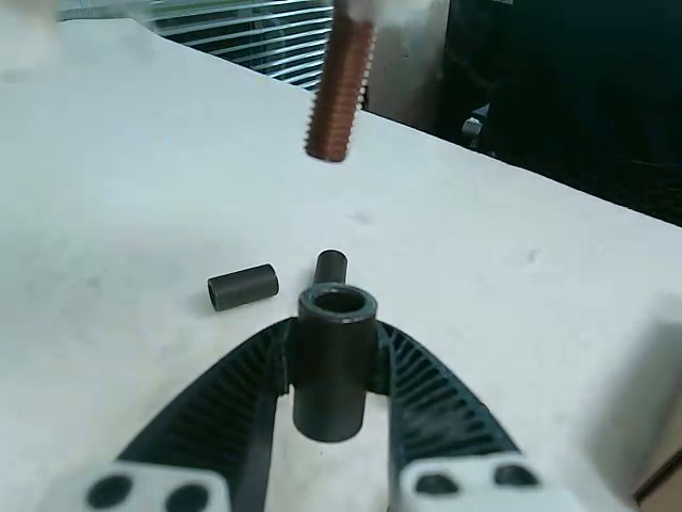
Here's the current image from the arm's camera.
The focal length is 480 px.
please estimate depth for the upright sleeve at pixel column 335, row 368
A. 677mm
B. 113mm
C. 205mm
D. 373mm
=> B
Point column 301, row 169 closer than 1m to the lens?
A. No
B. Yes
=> B
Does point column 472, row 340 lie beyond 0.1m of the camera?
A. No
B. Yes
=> B
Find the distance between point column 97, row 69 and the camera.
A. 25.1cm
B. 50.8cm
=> B
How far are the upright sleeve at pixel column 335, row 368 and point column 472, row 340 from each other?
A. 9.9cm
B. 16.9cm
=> B
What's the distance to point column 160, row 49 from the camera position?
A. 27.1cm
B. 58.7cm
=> B
